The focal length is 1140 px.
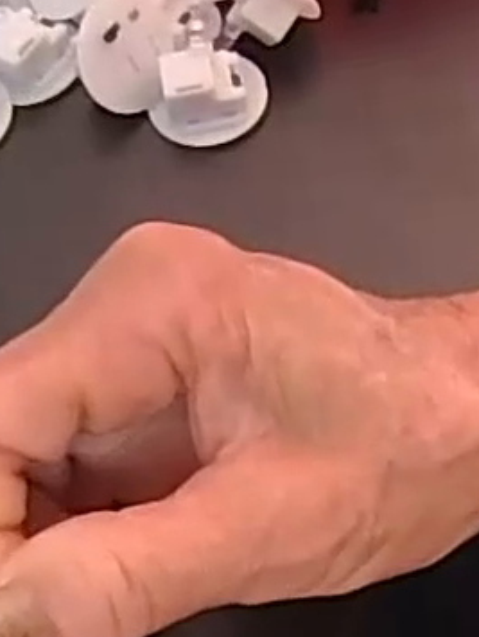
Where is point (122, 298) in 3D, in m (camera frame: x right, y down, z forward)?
(-0.020, -0.003, 0.192)

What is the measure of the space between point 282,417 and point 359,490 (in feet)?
0.058

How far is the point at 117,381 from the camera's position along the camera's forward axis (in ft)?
0.634

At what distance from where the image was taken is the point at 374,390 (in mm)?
195

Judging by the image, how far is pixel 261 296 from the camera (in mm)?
199

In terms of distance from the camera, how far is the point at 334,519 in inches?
7.47

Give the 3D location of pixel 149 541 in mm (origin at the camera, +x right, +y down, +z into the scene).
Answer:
(-15, 36, 187)

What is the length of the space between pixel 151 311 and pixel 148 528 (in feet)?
0.117

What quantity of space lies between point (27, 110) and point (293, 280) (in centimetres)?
14.4

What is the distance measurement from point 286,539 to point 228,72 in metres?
0.159

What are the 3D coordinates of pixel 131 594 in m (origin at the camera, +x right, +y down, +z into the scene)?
(-0.017, 0.044, 0.183)

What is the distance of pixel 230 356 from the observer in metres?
0.193

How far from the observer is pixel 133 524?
7.42 inches

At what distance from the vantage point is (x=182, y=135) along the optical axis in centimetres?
31.1

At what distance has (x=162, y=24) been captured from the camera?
12.44 inches

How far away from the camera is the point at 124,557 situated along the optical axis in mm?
185
